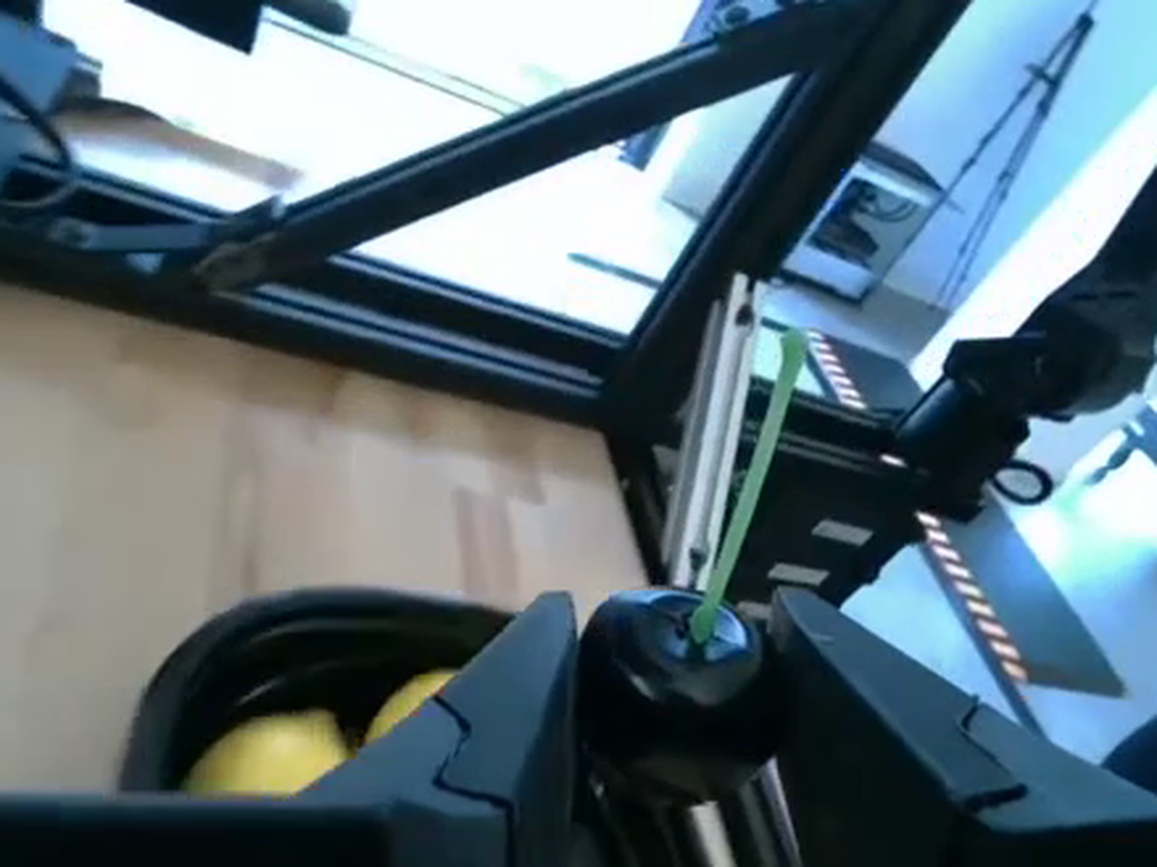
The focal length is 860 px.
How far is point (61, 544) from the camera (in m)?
0.276
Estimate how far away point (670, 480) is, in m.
0.458
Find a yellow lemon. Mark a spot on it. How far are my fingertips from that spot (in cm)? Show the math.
Where the fingertips would meet: at (653, 631), depth ≈ 11.0 cm
Yellow lemon: at (278, 752), depth ≈ 21.8 cm
Forward = object depth − fingertip depth = 21.8 − 11.0 = 10.8 cm
Right of the fingertips ≈ -8.6 cm
Down from the fingertips ≈ 5.0 cm
Distance = √(forward² + right² + down²) = √(10.8² + (-8.6)² + 5.0²) = 14.7 cm
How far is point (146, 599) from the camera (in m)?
0.277
